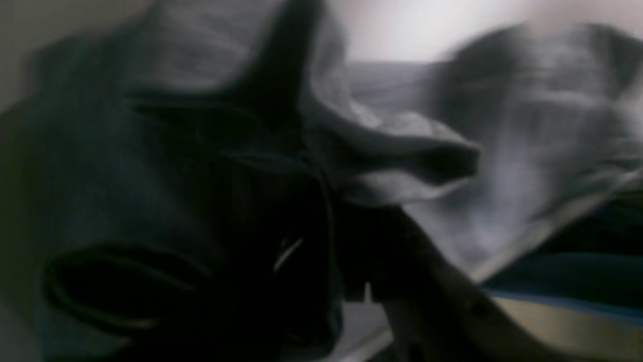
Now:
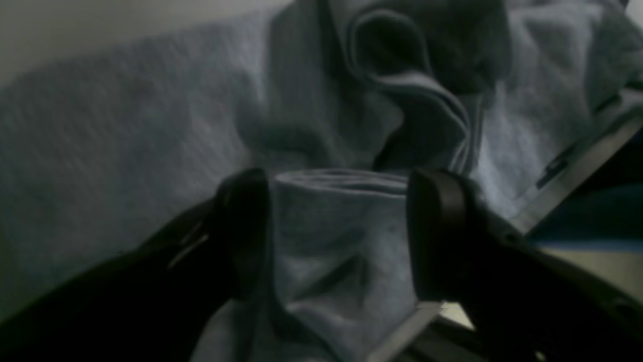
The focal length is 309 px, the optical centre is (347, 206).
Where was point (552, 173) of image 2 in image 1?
[547, 207]
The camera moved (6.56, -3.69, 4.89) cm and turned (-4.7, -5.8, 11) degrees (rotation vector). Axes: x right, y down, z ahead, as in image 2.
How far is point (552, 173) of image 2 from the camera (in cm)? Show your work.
Match in image 1: (547, 207)
Lens distortion: small
Without the rotation = (547, 207) rotated by (4.7, 5.8, -11) degrees = (590, 136)
Disparity in x = 590 - 552 = 38 px
Pixels from centre = 590 - 347 = 243 px
Depth = (focal length * move right - pixels from centre * move ahead) / disparity = (309 * 6.56 - 243 * 4.89) / 38 = (2027.04 - 1188.27) / 38 = 838.77 / 38 = 22.1 cm
